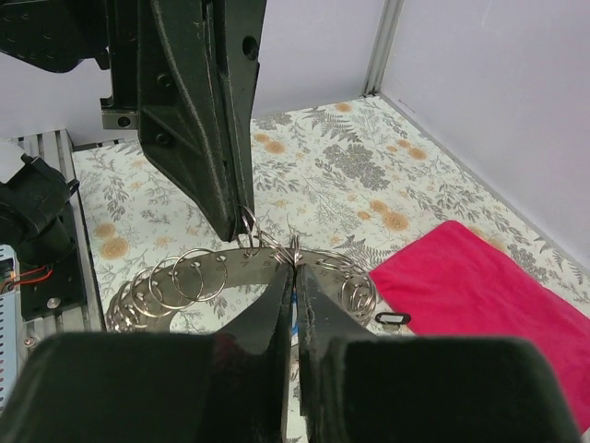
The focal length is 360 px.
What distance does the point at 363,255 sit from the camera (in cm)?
56.7

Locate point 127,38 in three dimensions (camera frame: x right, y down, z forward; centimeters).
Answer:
(-7.7, -8.5, 16.1)

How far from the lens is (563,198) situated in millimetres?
620

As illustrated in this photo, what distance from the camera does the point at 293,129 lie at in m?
0.774

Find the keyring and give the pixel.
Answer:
(222, 269)

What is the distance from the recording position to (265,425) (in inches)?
2.29

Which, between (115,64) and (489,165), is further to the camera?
(489,165)

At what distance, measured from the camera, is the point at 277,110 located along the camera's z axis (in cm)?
89.1

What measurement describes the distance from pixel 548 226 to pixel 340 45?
585 mm

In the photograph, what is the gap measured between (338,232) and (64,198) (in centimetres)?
38.8

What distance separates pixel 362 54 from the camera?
0.887 metres

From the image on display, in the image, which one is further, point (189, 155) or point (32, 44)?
point (32, 44)

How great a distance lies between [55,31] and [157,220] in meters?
0.374

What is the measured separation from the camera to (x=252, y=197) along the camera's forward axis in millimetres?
153

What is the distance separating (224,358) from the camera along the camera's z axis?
3.3 centimetres

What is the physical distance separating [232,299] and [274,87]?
1.796ft

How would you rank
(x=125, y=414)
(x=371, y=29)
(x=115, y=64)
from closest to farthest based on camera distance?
(x=125, y=414) → (x=115, y=64) → (x=371, y=29)

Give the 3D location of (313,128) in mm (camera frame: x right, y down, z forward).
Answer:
(34, -210, 782)
